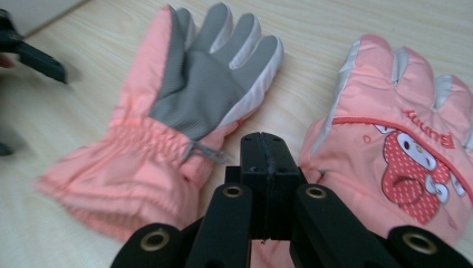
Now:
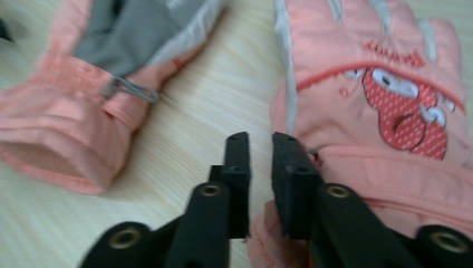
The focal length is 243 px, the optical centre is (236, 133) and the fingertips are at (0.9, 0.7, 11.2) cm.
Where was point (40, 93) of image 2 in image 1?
[125, 156]
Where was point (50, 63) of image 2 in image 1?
[128, 122]
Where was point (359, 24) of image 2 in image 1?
[411, 93]
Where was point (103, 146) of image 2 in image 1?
[185, 212]
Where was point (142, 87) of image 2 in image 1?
[213, 150]
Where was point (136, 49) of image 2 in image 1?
[209, 113]
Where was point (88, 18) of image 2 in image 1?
[162, 79]
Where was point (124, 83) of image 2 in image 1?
[200, 147]
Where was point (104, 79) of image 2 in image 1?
[183, 144]
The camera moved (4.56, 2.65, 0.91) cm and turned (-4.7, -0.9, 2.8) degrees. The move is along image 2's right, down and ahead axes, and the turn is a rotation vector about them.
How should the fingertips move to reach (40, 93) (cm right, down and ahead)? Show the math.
Match in image 1: (125, 156)
Lens distortion: small
With the camera's turn undone = (125, 156) rotated by (4.7, 0.9, -2.8) degrees = (131, 141)
Shift in x = 131 - 40 = 91 px
Pixels from centre = 131 - 236 = -105 px
Depth = (focal length * move right - pixels from centre * move ahead) / shift = (243 * 4.56 - (-105) * 0.91) / 91 = (1108.08 - (-95.55)) / 91 = 1203.63 / 91 = 13.2 cm
Right of the camera = (x - centre x) * depth / focal length = (40 - 236) * 13.2 / 243 = -10.6 cm
Down from the camera = (y - centre y) * depth / focal length = (93 - 133) * 13.2 / 243 = -2.2 cm
From the fingertips = (right, down, depth) - fingertips = (-10.6, -2.2, 13.2) - (0.9, 0.7, 11.2) = (-11.5, -2.9, 2.0) cm
Is that point where the fingertips would close? no
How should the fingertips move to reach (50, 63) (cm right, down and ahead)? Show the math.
Match in image 1: (128, 122)
Lens distortion: small
With the camera's turn undone = (128, 122) rotated by (4.7, 0.9, -2.8) degrees = (131, 107)
Shift in x = 131 - 50 = 81 px
Pixels from centre = 131 - 236 = -105 px
Depth = (focal length * move right - pixels from centre * move ahead) / shift = (243 * 4.56 - (-105) * 0.91) / 81 = (1108.08 - (-95.55)) / 81 = 1203.63 / 81 = 14.9 cm
Right of the camera = (x - centre x) * depth / focal length = (50 - 236) * 14.9 / 243 = -11.4 cm
Down from the camera = (y - centre y) * depth / focal length = (63 - 133) * 14.9 / 243 = -4.3 cm
From the fingertips = (right, down, depth) - fingertips = (-11.4, -4.3, 14.9) - (0.9, 0.7, 11.2) = (-12.3, -5.0, 3.7) cm
Is that point where the fingertips would close? no
